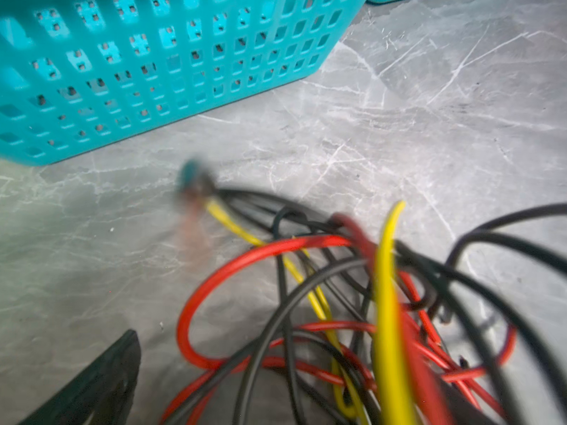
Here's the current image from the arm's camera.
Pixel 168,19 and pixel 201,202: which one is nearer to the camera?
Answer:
Pixel 168,19.
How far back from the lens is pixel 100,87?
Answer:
8.9 cm.
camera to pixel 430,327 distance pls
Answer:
12.0 cm.
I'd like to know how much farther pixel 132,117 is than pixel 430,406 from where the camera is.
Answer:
4.1 cm.
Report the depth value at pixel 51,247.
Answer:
10.4 cm.
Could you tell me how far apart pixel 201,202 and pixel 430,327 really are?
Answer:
12.5 cm.
